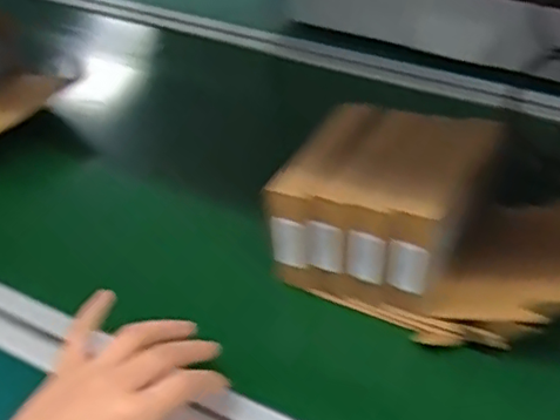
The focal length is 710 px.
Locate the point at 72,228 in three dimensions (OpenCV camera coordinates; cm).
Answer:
(-31.1, 2.7, 106.1)

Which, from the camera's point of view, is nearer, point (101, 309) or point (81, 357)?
point (81, 357)

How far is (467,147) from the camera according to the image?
454mm

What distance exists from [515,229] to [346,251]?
12.5 centimetres

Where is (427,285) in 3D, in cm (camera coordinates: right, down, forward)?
(9.5, 4.9, 45.6)

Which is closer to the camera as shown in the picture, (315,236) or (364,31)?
(315,236)

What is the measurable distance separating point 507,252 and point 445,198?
2.79 inches

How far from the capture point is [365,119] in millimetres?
489

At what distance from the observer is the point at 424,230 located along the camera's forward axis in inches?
16.71

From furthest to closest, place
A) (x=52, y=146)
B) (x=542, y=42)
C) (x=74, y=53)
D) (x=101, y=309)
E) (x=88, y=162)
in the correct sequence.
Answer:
(x=74, y=53) → (x=88, y=162) → (x=52, y=146) → (x=542, y=42) → (x=101, y=309)

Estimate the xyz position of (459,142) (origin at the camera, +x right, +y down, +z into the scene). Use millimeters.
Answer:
(116, -44, 457)

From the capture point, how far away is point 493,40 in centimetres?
66.6

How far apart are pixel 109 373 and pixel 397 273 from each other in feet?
0.609

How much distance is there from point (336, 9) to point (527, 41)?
0.726 ft

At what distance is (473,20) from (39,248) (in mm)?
712

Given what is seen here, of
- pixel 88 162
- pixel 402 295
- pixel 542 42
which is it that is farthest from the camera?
pixel 88 162

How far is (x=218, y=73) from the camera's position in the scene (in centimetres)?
158.7

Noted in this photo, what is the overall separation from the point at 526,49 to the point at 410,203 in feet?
0.815

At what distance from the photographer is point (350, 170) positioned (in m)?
0.458

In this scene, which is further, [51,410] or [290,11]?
[290,11]

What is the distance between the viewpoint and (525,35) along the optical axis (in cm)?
59.1

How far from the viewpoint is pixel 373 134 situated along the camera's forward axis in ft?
1.581

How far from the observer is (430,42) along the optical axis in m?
0.709
